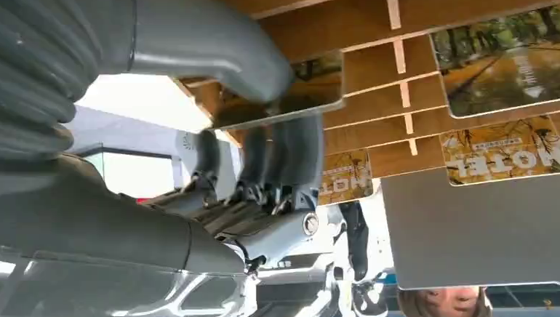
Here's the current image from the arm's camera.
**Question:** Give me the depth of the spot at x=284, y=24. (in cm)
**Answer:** 14.3 centimetres.

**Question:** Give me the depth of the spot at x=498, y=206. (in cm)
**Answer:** 28.8 centimetres.

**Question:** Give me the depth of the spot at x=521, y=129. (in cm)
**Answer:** 16.2 centimetres.

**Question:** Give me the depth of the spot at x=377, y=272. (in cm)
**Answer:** 199.7 centimetres.

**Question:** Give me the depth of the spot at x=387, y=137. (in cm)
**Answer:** 18.4 centimetres.

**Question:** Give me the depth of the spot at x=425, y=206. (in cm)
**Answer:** 30.9 centimetres.

